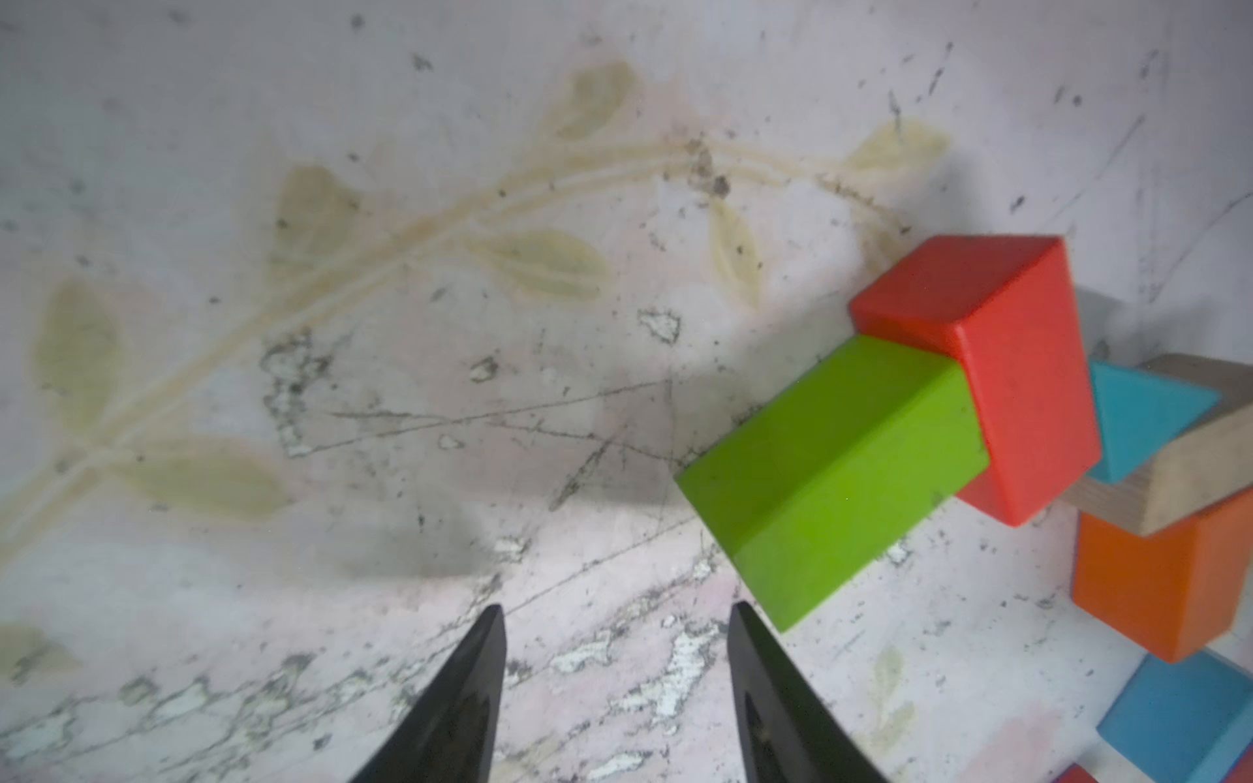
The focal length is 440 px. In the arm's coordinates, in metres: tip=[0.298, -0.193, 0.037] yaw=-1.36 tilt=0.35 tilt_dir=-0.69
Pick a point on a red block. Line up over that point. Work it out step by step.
Red block: pixel (976, 300)
Going straight down, the gripper lands at: (596, 567)
Offset right in the image ≈ 0.070 m
Offset up in the image ≈ 0.066 m
Image right, in the arm's axes = (cos(yaw), sin(yaw)) = (cos(-1.36), sin(-1.36)) = (0.209, -0.978)
Image up, in the arm's axes = (-sin(yaw), cos(yaw)) = (0.978, 0.209)
Move = offset right · image right + offset up · image up = 0.070 · (0.209, -0.978) + 0.066 · (0.978, 0.209) = (0.079, -0.055) m
Goal = tip + move = (0.298, -0.193) + (0.079, -0.055) = (0.377, -0.248) m
Length of the move = √(0.079² + (-0.055)²) = 0.096 m
Lined up before the move (within 0.02 m)? 0.096 ≥ 0.02, so no
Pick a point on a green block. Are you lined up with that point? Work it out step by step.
Green block: pixel (833, 471)
Going straight down, the gripper lands at: (596, 567)
Offset right in the image ≈ 0.042 m
Offset up in the image ≈ 0.035 m
Image right, in the arm's axes = (cos(yaw), sin(yaw)) = (cos(-1.36), sin(-1.36)) = (0.209, -0.978)
Image up, in the arm's axes = (-sin(yaw), cos(yaw)) = (0.978, 0.209)
Move = offset right · image right + offset up · image up = 0.042 · (0.209, -0.978) + 0.035 · (0.978, 0.209) = (0.043, -0.034) m
Goal = tip + move = (0.298, -0.193) + (0.043, -0.034) = (0.341, -0.227) m
Length of the move = √(0.043² + (-0.034)²) = 0.055 m
Lined up (within 0.02 m)? 0.055 ≥ 0.02, so no
